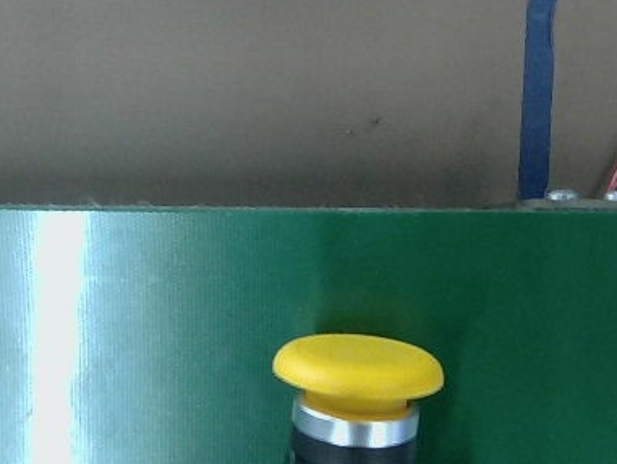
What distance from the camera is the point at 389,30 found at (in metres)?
0.260

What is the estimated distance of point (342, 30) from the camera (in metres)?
0.261

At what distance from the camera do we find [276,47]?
26.4cm

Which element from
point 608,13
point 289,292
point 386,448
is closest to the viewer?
point 386,448

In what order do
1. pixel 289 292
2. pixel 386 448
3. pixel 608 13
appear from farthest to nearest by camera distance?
pixel 608 13
pixel 289 292
pixel 386 448

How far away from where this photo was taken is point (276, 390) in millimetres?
196

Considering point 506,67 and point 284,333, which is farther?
point 506,67

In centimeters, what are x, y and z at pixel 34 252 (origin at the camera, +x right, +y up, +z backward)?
(-7.2, -0.5, -20.1)

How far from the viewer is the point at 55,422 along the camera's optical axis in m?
0.203

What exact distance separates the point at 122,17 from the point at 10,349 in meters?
0.126

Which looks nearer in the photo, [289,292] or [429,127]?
[289,292]

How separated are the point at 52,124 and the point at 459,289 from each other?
163mm

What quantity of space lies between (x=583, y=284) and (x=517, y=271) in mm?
17

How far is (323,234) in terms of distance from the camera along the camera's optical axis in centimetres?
19.2

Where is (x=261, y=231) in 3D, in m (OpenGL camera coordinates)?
(-0.012, 0.000, -0.194)

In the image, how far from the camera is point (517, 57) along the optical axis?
0.255 metres

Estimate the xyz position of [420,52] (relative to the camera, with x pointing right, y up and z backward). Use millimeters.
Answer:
(38, 62, -259)

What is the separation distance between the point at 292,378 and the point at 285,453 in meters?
0.029

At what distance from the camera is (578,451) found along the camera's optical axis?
18.8 centimetres

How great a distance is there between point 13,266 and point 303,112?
110 mm

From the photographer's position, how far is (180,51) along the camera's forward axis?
268 mm

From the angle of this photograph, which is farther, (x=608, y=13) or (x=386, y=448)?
(x=608, y=13)

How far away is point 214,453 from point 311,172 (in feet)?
0.345
